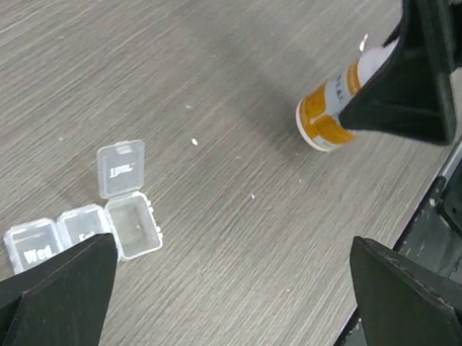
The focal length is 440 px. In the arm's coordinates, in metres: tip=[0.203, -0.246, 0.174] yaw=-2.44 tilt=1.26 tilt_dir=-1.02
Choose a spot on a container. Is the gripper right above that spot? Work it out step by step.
Container: at (32, 242)
Where the gripper would land: (130, 296)
Error right in the image ≈ -0.063 m
Error up in the image ≈ 0.025 m
Image right, in the arm's axes = (cos(yaw), sin(yaw)) = (cos(-2.44), sin(-2.44)) = (-0.764, -0.645)
Image up, in the arm's axes = (-sin(yaw), cos(yaw)) = (0.645, -0.764)
Move = error right × image right + error up × image up = -0.063 × (-0.764, -0.645) + 0.025 × (0.645, -0.764) = (0.064, 0.022) m
New position = tip + move = (0.203, -0.246) + (0.064, 0.022) = (0.267, -0.224) m
Distance to move = √(0.064² + 0.022²) = 0.068 m
Lined up (within 0.02 m)? 0.068 ≥ 0.02, so no
